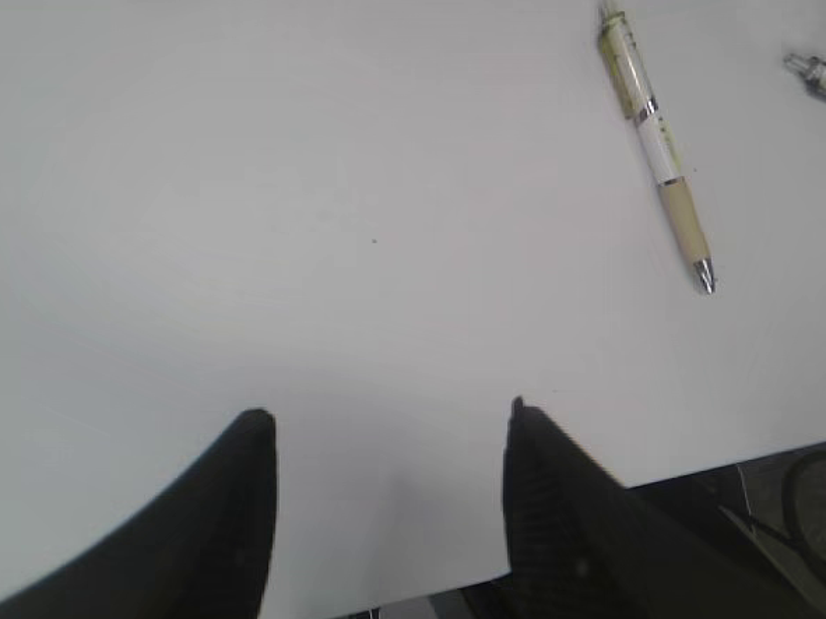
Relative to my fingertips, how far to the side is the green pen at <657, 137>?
Right: 125 mm.
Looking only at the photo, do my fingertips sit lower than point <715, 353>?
Yes.
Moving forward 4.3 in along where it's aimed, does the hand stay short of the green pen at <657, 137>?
Yes.
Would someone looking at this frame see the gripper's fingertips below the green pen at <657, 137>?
Yes.
